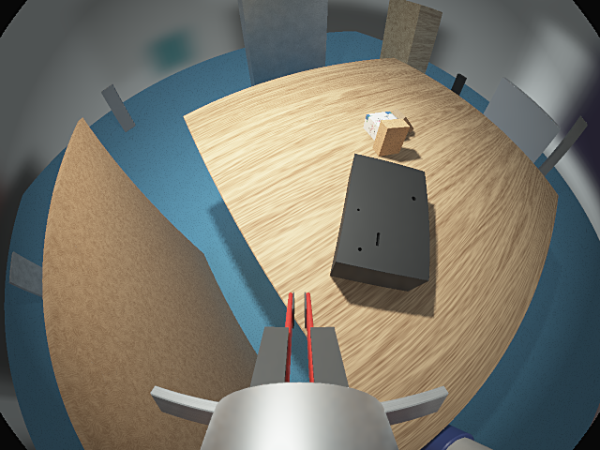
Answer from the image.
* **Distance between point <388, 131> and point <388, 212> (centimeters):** 21.0 cm
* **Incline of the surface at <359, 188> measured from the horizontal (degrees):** 0 degrees
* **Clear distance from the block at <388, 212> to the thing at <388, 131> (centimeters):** 9.1 cm
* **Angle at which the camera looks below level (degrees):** 62 degrees
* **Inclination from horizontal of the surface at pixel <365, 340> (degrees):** 0 degrees
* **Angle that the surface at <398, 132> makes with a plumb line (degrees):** 1 degree
